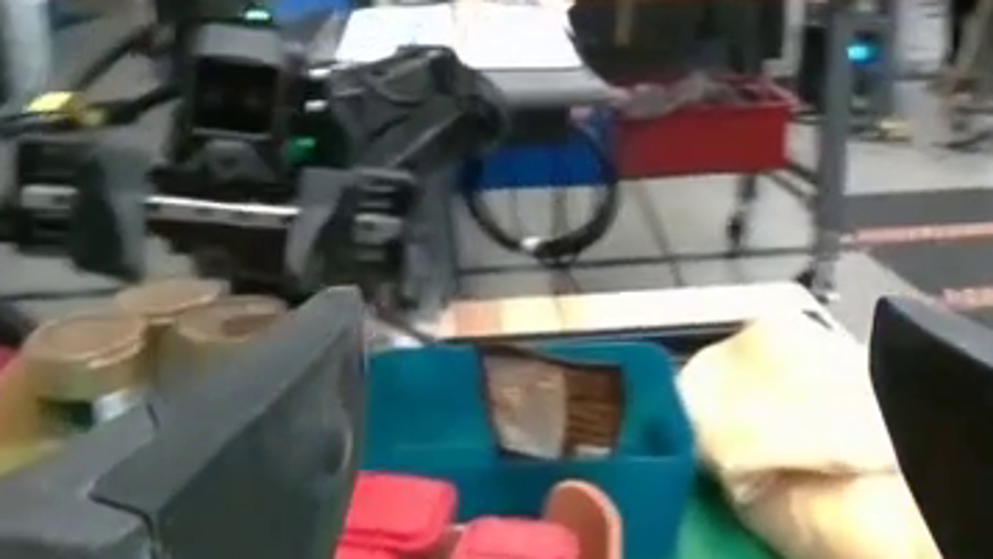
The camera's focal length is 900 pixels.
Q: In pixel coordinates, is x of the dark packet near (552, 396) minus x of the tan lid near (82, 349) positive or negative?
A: positive
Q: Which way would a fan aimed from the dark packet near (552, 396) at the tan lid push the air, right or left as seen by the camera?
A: left
